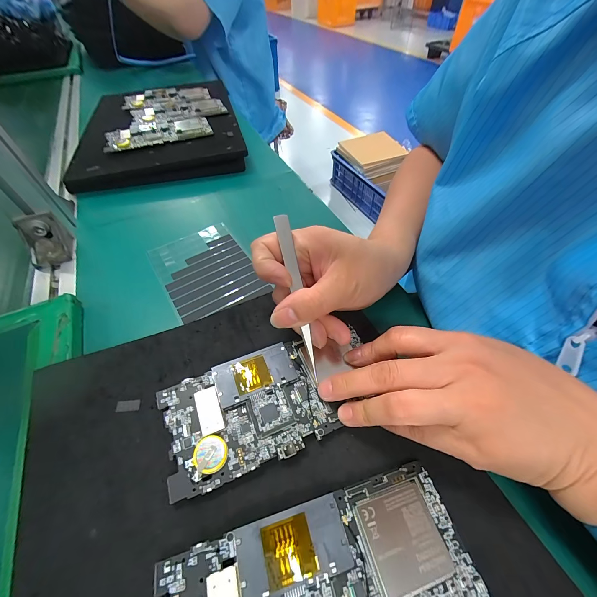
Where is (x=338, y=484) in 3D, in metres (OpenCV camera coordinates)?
(0.024, 0.114, 0.165)

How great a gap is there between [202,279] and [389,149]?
5.048ft

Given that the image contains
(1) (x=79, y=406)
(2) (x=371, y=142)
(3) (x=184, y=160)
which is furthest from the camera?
(2) (x=371, y=142)

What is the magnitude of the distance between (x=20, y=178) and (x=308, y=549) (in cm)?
39.1

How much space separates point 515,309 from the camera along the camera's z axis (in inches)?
7.66

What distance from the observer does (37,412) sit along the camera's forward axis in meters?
0.176

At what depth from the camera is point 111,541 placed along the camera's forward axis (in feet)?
0.470

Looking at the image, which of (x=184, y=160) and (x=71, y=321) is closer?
(x=71, y=321)

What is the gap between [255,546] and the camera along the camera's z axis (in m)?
0.140

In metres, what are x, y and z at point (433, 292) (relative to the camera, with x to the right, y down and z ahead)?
(0.114, -0.006, 0.230)

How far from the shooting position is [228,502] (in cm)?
16.0

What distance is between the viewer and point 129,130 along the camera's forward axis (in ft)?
1.324

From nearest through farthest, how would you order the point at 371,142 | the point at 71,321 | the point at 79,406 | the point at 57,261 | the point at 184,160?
the point at 79,406
the point at 71,321
the point at 57,261
the point at 184,160
the point at 371,142

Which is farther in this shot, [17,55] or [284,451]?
[17,55]

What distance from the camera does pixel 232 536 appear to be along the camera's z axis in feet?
0.476

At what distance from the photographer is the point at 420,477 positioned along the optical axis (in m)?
0.167

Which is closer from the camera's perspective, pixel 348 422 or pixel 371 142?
pixel 348 422

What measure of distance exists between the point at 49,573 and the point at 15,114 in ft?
2.797

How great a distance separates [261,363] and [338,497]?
97mm

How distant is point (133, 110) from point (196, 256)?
1.143ft

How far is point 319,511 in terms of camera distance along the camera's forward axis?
15.1 centimetres

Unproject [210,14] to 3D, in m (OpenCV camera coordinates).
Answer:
(-0.207, -0.670, 0.639)

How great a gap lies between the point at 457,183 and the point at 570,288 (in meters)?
0.110
